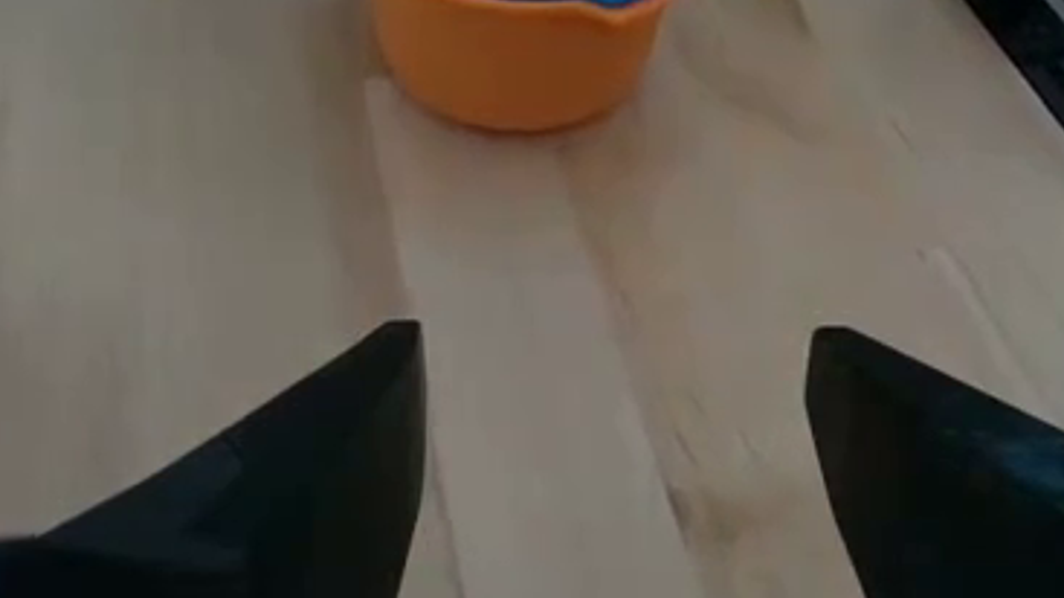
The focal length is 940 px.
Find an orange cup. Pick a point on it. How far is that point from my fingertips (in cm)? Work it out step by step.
Where the fingertips would meet: at (639, 380), depth ≈ 11.0 cm
Orange cup: at (523, 65), depth ≈ 22.7 cm
Forward = object depth − fingertip depth = 22.7 − 11.0 = 11.7 cm
Right of the fingertips ≈ -1.7 cm
Down from the fingertips ≈ -5.5 cm
Distance = √(forward² + right² + down²) = √(11.7² + (-1.7)² + (-5.5)²) = 13.0 cm
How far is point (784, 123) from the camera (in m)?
0.265
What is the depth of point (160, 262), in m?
0.221
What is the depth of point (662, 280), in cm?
22.9
